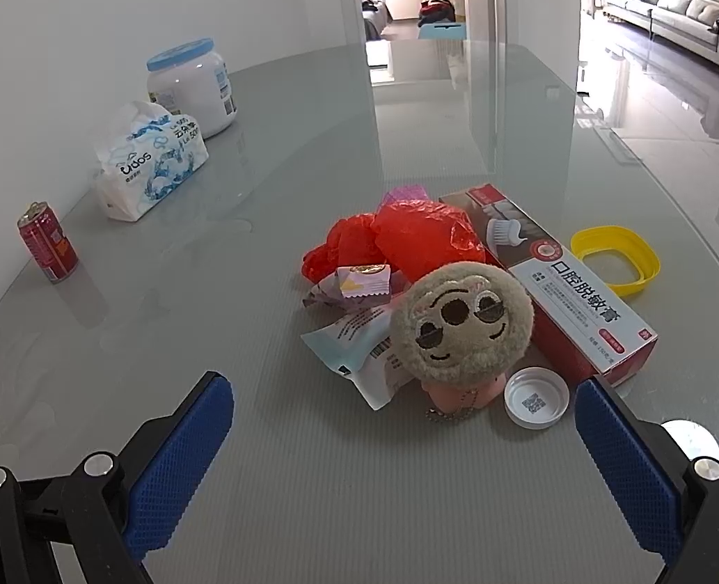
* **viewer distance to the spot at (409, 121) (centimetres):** 58.4
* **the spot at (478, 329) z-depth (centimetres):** 20.8
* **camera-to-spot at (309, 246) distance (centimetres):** 39.7
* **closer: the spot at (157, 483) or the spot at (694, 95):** spot at (157, 483)
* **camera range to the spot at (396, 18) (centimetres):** 474.3
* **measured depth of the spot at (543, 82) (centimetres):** 66.3
